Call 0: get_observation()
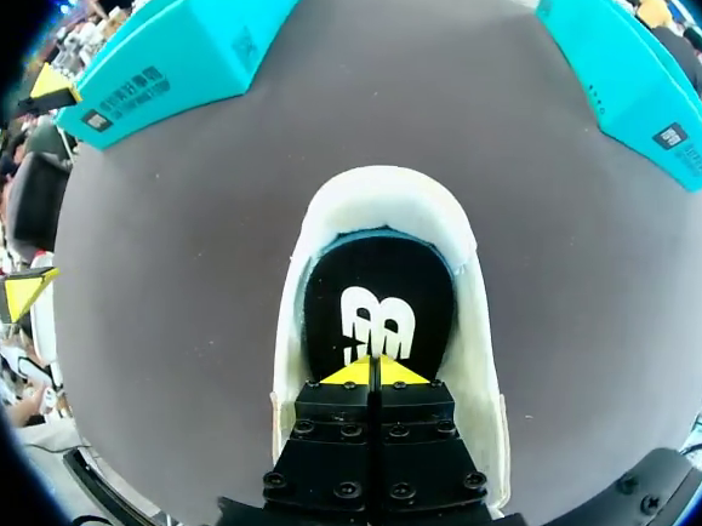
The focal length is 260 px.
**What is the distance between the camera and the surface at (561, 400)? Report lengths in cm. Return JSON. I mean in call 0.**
{"result_cm": 14.3}

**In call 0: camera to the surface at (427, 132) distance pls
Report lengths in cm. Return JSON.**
{"result_cm": 18.3}

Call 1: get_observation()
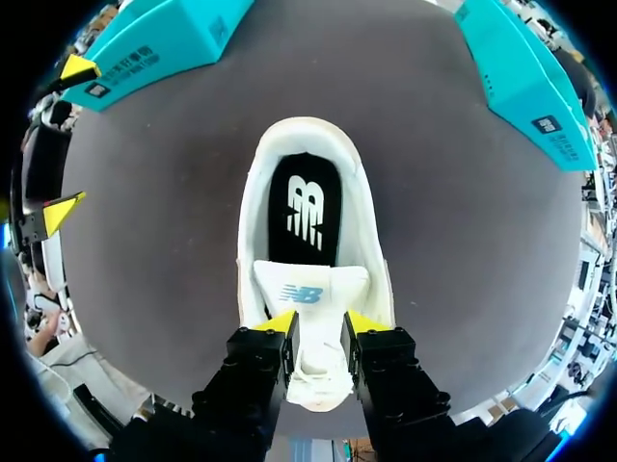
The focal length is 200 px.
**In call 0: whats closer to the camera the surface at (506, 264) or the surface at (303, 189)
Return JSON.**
{"result": "surface at (506, 264)"}

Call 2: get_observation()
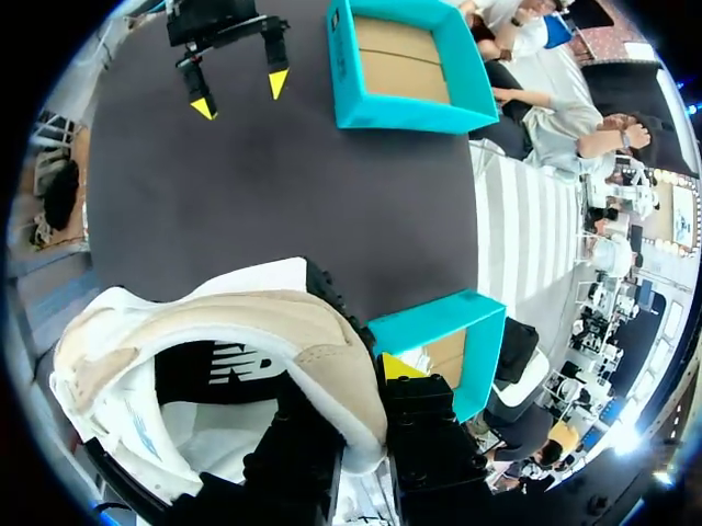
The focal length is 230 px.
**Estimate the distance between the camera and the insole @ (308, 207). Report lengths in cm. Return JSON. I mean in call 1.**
{"result_cm": 16.0}

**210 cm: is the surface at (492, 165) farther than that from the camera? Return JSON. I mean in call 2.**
{"result": false}

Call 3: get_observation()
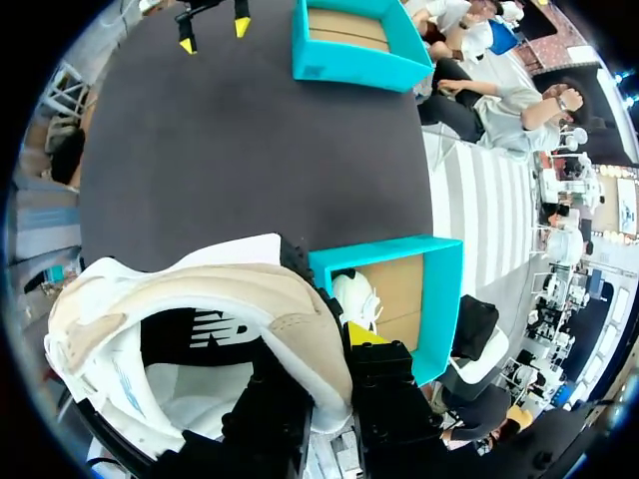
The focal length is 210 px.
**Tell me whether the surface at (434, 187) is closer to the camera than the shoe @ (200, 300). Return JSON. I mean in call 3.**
{"result": false}

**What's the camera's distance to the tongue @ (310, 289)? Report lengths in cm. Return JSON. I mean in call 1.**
{"result_cm": 10.7}

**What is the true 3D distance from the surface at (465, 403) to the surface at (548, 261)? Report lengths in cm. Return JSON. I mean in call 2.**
{"result_cm": 236.4}

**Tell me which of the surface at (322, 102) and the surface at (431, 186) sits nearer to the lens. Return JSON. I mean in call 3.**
{"result": "surface at (322, 102)"}

